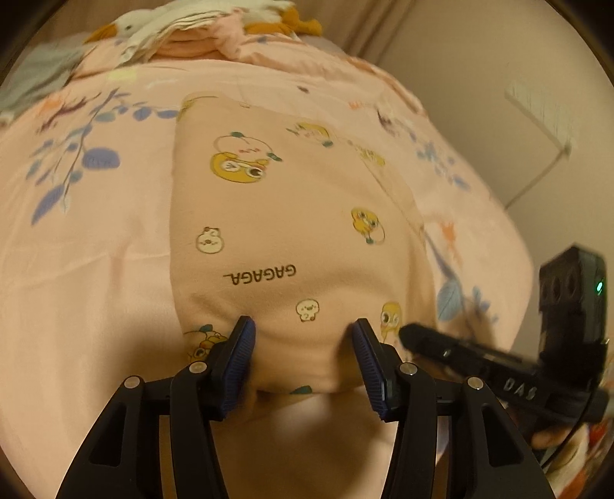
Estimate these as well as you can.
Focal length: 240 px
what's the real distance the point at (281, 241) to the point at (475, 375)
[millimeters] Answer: 132mm.
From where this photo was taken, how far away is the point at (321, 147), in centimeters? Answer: 17.6cm.
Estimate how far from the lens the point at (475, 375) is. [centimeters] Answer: 9.6cm.
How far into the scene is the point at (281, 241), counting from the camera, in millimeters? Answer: 123mm.
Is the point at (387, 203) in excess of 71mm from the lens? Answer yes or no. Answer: Yes.
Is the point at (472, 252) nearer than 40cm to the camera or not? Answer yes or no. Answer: Yes.
